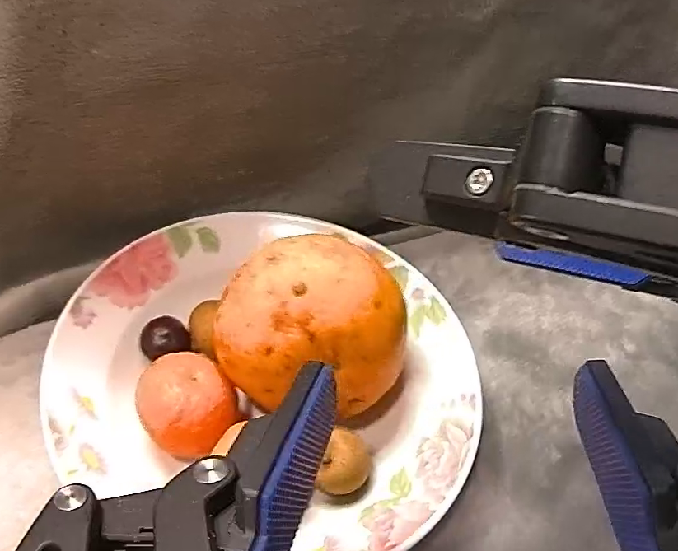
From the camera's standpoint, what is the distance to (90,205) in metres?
0.214

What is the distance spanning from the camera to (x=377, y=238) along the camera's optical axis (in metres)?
0.302

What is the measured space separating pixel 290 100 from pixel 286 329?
0.108m

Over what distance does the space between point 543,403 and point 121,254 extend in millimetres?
212

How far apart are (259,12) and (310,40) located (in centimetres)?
2.8

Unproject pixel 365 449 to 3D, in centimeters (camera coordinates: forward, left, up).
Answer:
(18.2, -0.8, -6.5)

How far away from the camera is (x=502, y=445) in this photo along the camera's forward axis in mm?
208

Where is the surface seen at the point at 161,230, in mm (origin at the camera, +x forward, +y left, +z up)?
(238, 88, 21)

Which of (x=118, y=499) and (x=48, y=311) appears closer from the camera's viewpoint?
(x=118, y=499)

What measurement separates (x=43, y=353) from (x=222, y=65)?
158 millimetres

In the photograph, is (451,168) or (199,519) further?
(451,168)

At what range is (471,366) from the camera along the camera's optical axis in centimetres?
20.0

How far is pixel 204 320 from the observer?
210 mm

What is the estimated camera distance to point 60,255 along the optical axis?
0.228 metres

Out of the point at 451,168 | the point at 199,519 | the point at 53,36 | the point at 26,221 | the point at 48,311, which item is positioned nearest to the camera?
the point at 199,519

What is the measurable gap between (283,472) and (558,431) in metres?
0.174

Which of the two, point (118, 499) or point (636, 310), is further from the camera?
point (636, 310)

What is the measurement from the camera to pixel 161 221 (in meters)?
0.244

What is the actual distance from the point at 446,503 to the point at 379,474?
0.108 feet

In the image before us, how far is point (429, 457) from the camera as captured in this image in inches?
7.03

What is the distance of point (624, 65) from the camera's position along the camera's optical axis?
27.4 centimetres

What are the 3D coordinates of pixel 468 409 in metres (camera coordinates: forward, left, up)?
(0.187, -0.048, -0.053)

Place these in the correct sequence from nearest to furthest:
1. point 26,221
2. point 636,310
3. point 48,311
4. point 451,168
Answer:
1. point 451,168
2. point 26,221
3. point 48,311
4. point 636,310
